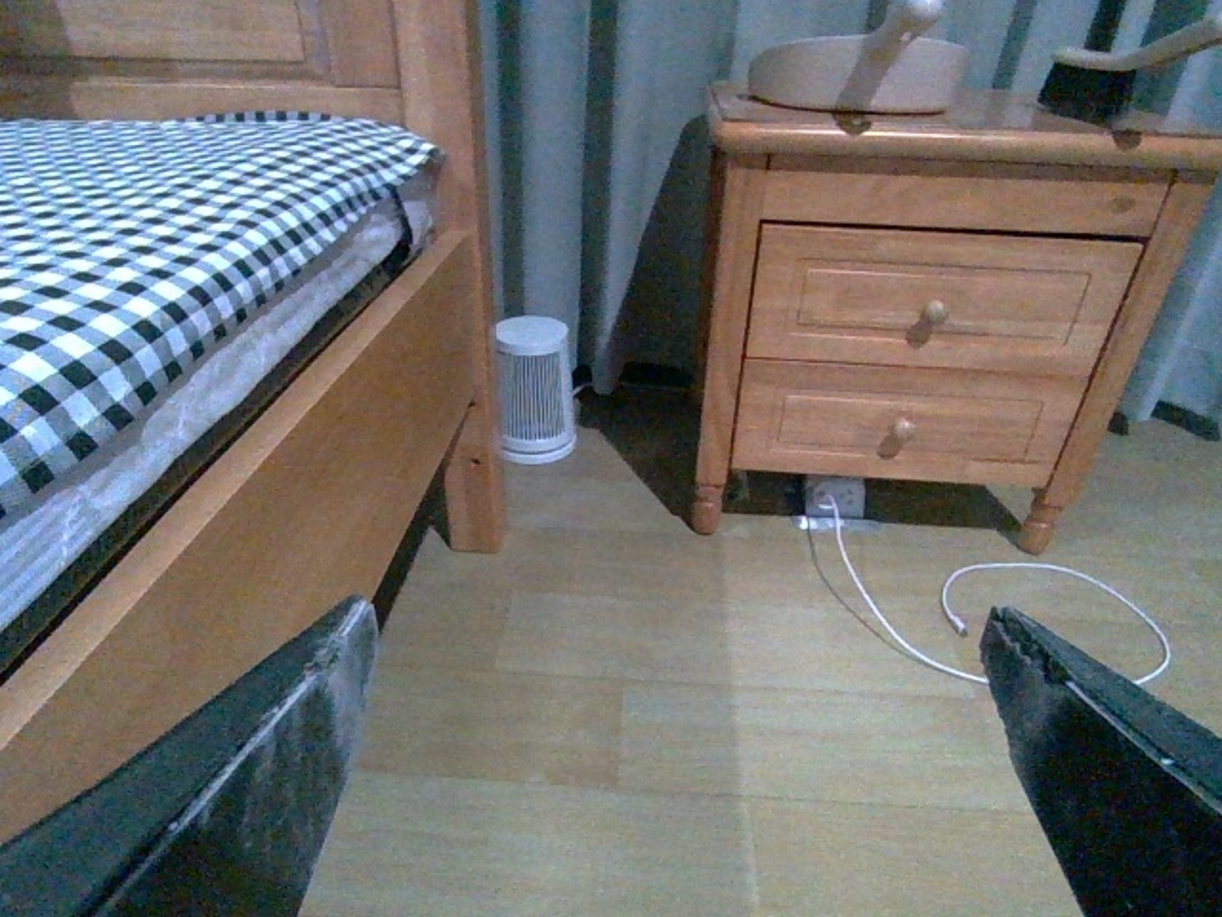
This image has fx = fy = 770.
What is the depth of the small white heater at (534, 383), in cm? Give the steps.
Real span ≈ 19.5 cm
Edges: (531, 315), (539, 462)
Span in the image = sqrt((539 - 531)^2 + (462 - 315)^2) = 147 px
Depth = focal length * real span / span in the image = 770 * 19.5 / 147 = 102.1 cm
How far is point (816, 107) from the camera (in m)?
0.74
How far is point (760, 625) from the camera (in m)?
0.85
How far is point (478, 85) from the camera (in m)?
0.68
